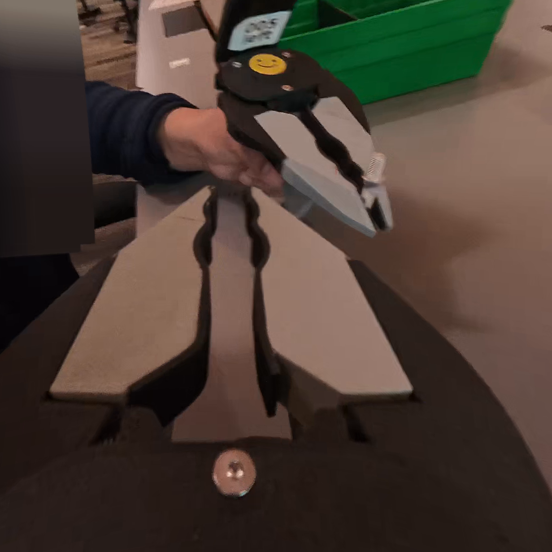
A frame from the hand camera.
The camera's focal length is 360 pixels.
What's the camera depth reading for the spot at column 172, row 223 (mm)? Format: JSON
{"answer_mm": 104}

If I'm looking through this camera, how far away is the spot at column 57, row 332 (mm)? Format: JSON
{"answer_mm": 71}

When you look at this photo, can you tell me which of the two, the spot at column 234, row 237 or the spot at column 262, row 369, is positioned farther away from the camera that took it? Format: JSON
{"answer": "spot at column 234, row 237"}

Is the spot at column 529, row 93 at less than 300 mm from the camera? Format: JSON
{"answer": false}

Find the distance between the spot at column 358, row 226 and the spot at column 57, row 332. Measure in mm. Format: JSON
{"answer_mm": 166}

